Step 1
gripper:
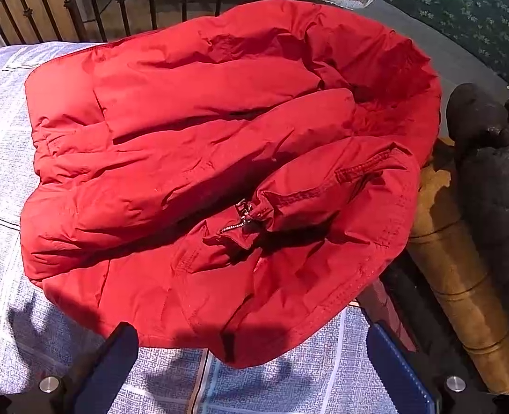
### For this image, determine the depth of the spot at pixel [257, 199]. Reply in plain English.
I'd say 11.7 inches.

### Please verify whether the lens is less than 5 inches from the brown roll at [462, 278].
No

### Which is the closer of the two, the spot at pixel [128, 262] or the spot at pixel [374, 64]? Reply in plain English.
Going with the spot at pixel [128, 262].

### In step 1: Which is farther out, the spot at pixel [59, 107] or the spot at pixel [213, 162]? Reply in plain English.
Farther: the spot at pixel [59, 107]

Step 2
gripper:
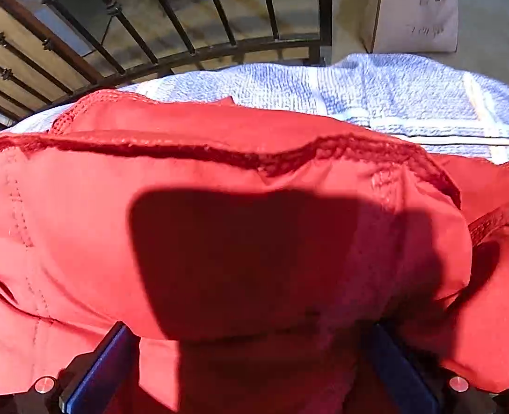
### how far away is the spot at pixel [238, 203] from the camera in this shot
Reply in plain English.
Roughly 3.2 inches.

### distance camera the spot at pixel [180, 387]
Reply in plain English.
3.8 inches or so.

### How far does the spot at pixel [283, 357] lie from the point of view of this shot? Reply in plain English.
Depth: 3.9 inches.

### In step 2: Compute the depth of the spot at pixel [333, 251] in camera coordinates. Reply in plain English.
Depth: 3.4 inches.

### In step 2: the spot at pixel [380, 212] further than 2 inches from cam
Yes

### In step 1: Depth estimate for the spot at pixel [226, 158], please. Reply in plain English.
Estimated at 11.9 inches.

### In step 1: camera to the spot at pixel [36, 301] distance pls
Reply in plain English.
The camera is 13.5 inches from the spot at pixel [36, 301].

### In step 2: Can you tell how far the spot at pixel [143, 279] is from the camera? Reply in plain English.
I'd estimate 3.6 inches.

